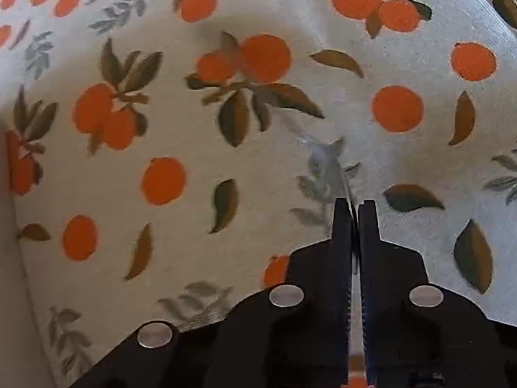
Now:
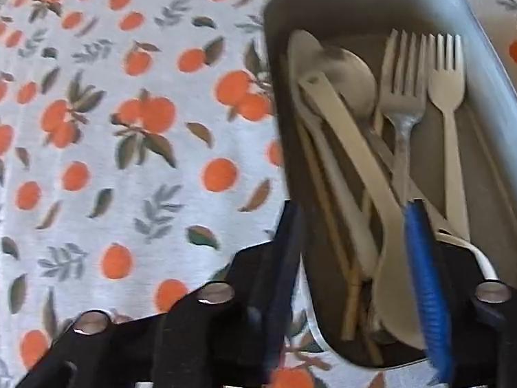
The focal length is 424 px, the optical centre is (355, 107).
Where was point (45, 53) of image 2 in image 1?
out of view
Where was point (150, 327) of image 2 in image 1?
on the gripper
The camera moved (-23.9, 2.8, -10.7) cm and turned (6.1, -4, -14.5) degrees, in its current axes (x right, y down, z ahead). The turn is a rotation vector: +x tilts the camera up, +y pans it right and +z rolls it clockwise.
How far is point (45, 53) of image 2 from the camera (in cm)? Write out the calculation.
Match in image 1: out of view, so can't triangulate
Depth by eye ≈ 28.3 cm
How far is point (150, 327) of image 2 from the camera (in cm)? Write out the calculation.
Match in image 1: it moves with the camera, so can't triangulate
Depth by eye ≈ 7.1 cm
